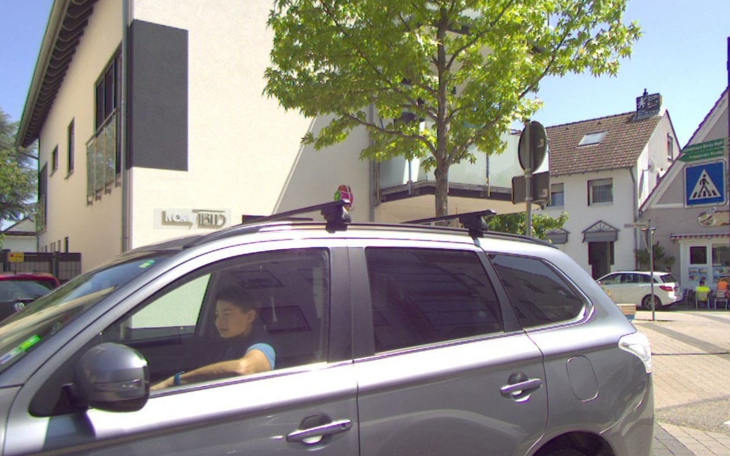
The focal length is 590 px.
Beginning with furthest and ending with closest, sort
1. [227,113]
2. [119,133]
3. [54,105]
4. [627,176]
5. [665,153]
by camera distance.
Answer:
[665,153] > [627,176] > [54,105] > [227,113] > [119,133]

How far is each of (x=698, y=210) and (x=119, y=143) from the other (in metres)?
25.8

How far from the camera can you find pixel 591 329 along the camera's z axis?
289 cm

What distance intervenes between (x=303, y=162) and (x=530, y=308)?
8547mm

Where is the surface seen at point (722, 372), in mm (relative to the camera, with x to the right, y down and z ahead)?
(4989, 1956, 8622)

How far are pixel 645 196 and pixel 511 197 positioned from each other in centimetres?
2382

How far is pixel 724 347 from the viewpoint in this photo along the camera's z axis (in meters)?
10.8

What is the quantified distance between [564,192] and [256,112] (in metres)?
23.7

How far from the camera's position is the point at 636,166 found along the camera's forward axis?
96.2ft

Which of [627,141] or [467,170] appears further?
[627,141]

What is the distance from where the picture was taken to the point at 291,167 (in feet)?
35.7

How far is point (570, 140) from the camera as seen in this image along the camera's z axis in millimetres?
33038

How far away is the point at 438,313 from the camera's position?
4.23 metres

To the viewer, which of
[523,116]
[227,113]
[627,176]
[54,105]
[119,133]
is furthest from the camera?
[627,176]

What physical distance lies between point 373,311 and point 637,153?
30.0 meters

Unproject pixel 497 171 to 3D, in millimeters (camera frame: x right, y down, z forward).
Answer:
(2513, -1031, 11607)

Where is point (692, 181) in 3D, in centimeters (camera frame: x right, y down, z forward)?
(624, -86, 1188)

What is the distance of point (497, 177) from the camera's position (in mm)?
11599

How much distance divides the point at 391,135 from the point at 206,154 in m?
3.87

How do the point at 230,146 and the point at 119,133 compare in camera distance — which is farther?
the point at 230,146

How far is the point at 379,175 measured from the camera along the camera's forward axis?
38.1 feet

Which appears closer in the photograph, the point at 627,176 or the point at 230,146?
the point at 230,146

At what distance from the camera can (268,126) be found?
34.9ft
